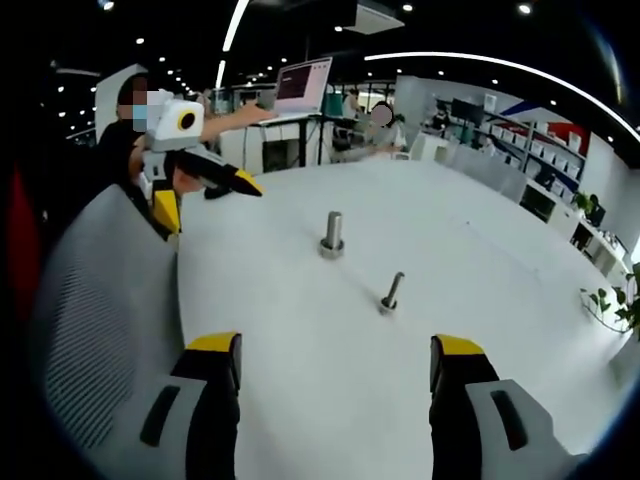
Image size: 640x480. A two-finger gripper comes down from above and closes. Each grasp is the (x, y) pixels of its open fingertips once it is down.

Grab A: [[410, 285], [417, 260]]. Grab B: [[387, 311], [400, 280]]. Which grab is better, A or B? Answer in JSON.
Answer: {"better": "B", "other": "misses"}

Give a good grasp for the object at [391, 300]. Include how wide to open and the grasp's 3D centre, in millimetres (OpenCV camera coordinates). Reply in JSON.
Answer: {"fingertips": [[372, 300], [409, 286]], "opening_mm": 50, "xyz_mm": [69, 53, 215]}

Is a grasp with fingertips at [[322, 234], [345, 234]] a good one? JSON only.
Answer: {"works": true}

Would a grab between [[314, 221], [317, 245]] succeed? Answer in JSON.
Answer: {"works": false, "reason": "slips"}

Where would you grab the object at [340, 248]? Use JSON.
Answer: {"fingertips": [[321, 230], [344, 238]]}

